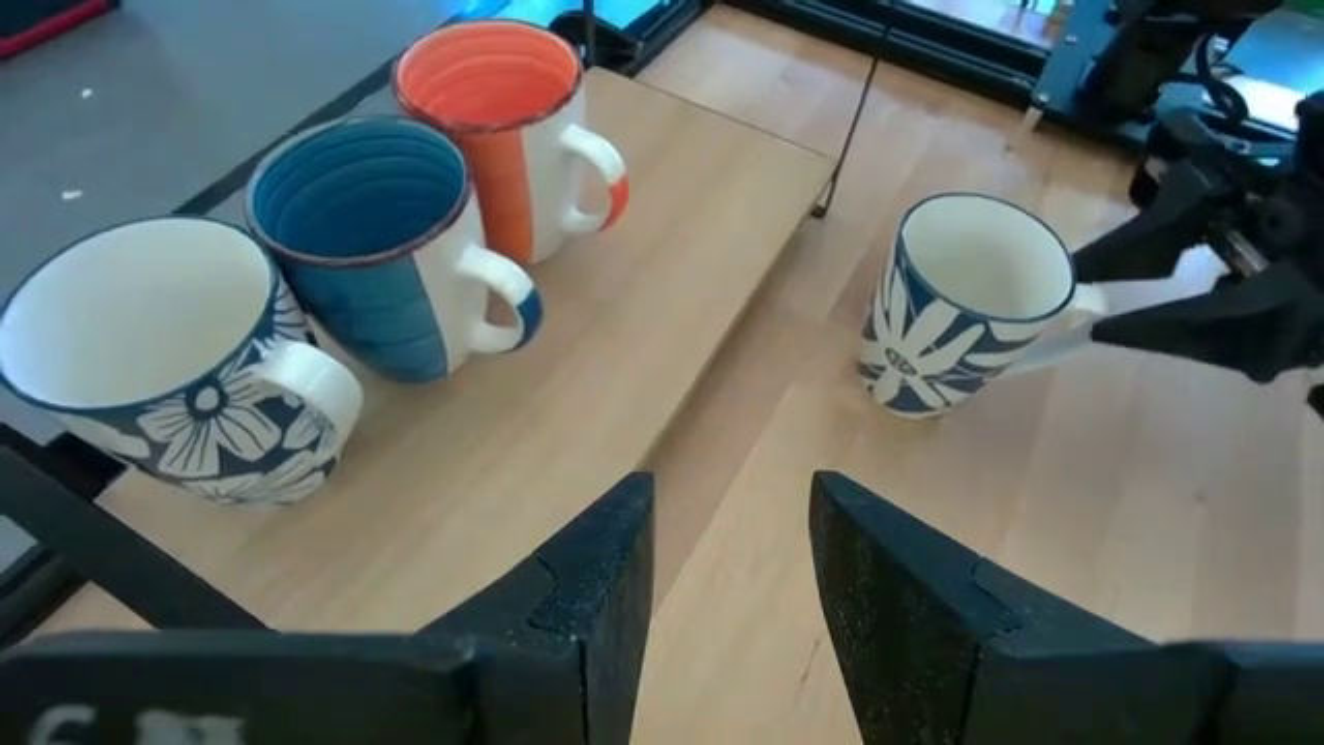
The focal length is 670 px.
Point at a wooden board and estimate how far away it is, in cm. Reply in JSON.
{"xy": [485, 454], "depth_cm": 31.7}
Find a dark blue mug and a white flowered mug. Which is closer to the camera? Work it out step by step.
Dark blue mug: pixel (360, 205), depth ≈ 30.6 cm
White flowered mug: pixel (158, 350), depth ≈ 23.8 cm
Depths: 23.8 < 30.6
Answer: white flowered mug
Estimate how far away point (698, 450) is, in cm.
37.5
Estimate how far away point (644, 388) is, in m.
0.345
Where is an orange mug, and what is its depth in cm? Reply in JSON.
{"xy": [489, 73], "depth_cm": 33.2}
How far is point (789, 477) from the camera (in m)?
0.370
